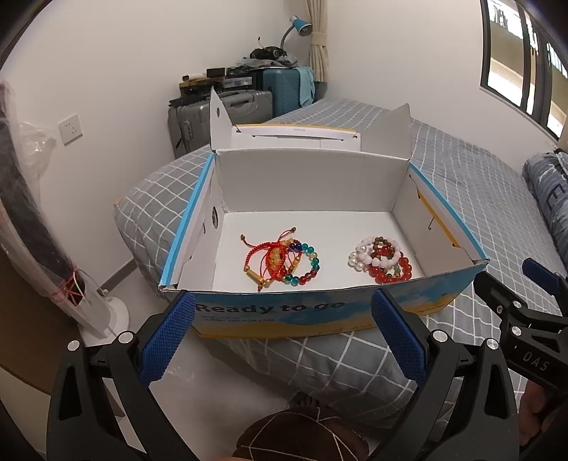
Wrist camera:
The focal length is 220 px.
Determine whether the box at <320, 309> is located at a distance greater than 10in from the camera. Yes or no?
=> no
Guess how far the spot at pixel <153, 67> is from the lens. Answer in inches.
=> about 22.8in
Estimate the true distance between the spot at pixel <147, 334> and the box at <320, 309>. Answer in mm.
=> about 138mm
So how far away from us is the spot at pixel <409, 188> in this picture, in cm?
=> about 33.4cm
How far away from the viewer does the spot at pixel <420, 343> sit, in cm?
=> about 6.2cm
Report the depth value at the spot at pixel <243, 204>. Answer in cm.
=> about 37.3cm
